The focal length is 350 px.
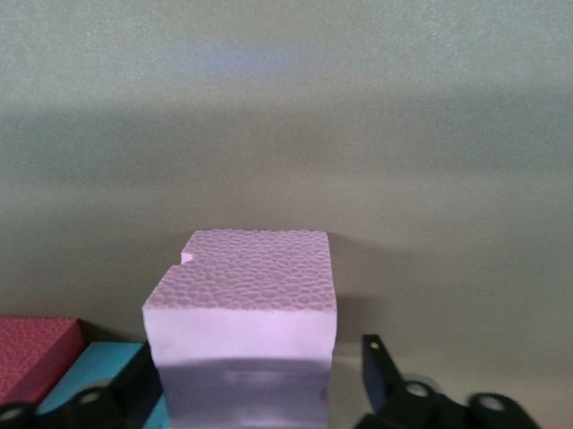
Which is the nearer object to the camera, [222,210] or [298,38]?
[298,38]

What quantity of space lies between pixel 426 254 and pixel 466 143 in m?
0.052

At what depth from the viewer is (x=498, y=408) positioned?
94 mm

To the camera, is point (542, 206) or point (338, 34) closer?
point (338, 34)

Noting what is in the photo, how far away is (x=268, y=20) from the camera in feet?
0.416

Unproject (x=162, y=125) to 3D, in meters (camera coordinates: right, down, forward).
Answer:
(-0.052, -0.037, 0.143)

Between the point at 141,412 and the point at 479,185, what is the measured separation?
0.520ft

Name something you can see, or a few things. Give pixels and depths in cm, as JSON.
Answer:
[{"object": "purple block", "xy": [243, 305], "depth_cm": 10.6}]

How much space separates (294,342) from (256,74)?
0.325 ft

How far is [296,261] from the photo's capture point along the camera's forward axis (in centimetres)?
13.6

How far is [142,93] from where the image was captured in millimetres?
138

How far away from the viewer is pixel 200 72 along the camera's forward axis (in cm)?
13.5

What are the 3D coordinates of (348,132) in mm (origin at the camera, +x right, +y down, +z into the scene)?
(24, -34, 140)

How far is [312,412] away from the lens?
0.119m

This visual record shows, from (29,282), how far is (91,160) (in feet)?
0.258

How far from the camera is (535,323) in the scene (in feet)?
0.557

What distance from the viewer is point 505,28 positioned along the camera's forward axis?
124mm
